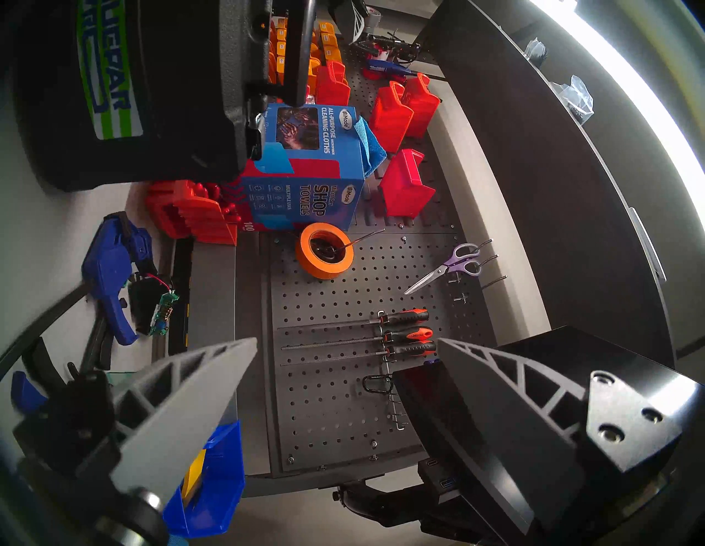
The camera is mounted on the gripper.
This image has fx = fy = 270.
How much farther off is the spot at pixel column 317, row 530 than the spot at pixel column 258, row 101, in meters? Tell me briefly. Around 0.257 m, I think.
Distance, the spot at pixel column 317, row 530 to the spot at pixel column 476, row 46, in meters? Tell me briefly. Approximately 1.437 m.
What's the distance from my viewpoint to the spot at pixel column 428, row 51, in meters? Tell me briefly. 1.041 m or so.
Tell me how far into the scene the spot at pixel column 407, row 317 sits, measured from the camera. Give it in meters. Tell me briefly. 0.543 m, roughly.
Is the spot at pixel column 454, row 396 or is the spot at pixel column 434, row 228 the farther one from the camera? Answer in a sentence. The spot at pixel column 434, row 228, it's more distant.
